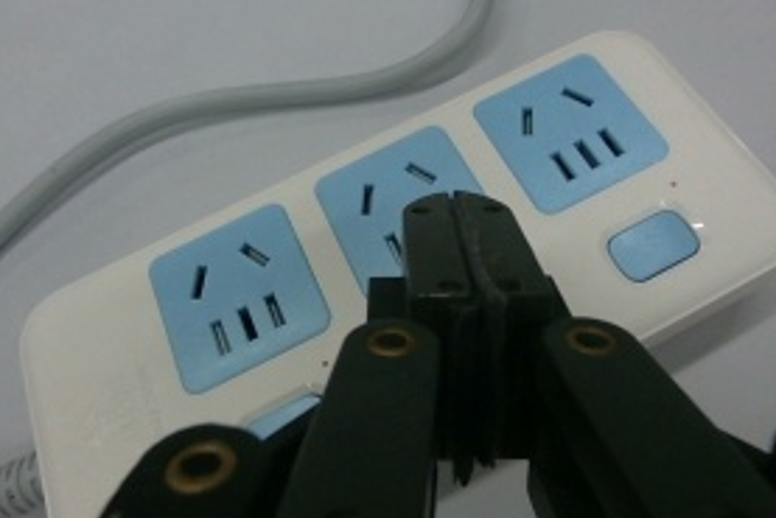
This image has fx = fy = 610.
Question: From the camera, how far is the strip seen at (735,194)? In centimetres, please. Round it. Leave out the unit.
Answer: 13

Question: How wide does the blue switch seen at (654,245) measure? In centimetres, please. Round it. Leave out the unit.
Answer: 1

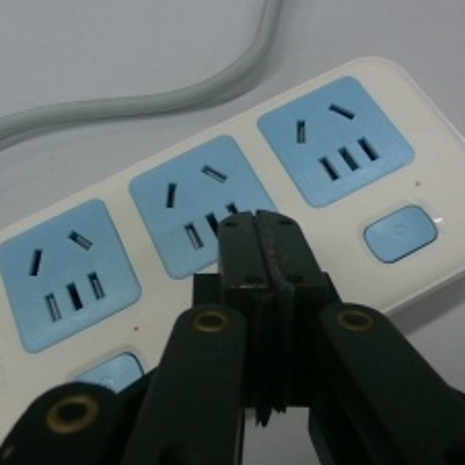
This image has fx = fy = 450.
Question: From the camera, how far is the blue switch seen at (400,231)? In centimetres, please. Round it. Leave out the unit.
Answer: 12

